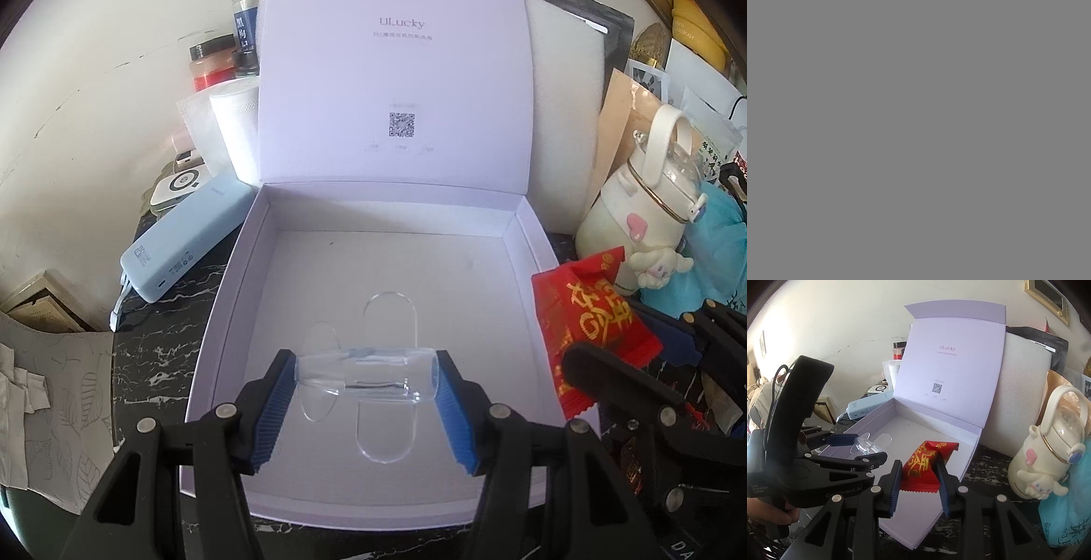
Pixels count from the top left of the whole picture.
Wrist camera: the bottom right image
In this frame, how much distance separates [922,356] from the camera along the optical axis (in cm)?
26.4

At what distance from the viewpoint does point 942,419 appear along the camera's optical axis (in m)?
0.268

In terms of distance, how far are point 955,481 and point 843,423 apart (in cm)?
37.0

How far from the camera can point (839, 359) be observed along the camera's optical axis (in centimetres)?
52.2

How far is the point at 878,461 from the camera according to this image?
0.155 meters

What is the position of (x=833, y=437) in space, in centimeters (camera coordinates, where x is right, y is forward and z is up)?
(-11.9, 15.7, -1.2)

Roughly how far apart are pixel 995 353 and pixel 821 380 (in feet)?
0.853

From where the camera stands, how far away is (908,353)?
28.2 centimetres

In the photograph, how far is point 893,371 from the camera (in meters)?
0.316

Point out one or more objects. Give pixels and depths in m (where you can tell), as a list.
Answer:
- white foam block [1024,392]: 0.177 m
- loop handle [1055,404]

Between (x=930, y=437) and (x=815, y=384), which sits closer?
(x=815, y=384)

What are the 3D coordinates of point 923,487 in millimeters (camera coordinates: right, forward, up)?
(4, 97, -46)

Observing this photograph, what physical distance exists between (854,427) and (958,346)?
271 millimetres

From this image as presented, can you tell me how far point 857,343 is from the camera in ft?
1.485

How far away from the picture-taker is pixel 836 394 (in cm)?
69.1

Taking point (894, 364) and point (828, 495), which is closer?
point (828, 495)

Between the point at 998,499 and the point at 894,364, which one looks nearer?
the point at 998,499

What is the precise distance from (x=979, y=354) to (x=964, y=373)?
0.052 metres
